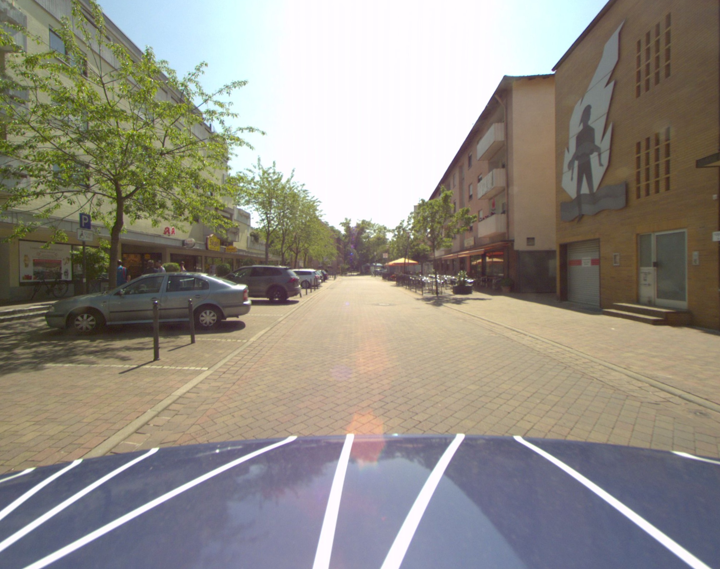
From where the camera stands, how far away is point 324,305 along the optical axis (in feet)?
47.8

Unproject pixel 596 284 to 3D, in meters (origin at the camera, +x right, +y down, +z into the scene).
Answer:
(8.65, -0.02, 12.29)

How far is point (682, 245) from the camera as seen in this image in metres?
8.44

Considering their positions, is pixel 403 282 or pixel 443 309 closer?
pixel 443 309

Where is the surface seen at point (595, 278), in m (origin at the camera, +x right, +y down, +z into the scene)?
(8.68, -0.25, 12.34)

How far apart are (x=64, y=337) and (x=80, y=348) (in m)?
0.97

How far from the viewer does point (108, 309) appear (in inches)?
284

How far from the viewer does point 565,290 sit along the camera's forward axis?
14.1 metres

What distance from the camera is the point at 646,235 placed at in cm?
947

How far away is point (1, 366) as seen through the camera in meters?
5.40

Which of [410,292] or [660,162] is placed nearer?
[660,162]

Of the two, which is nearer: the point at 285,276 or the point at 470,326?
the point at 470,326

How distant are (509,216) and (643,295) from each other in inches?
439

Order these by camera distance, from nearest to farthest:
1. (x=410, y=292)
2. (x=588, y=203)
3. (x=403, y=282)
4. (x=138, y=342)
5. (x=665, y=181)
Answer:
(x=138, y=342) < (x=665, y=181) < (x=588, y=203) < (x=410, y=292) < (x=403, y=282)

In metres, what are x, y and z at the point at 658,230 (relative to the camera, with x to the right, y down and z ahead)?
(8.06, -1.48, 9.06)

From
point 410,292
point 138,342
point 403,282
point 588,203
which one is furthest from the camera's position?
point 403,282

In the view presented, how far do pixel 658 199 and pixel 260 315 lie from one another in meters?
12.2

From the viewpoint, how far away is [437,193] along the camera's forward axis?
46.8 m

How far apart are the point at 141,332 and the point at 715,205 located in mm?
14007

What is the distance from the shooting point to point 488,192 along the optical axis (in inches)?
845

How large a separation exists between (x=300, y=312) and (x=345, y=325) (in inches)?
143

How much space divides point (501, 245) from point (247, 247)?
2816 cm

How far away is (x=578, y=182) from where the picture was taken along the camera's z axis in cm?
1252
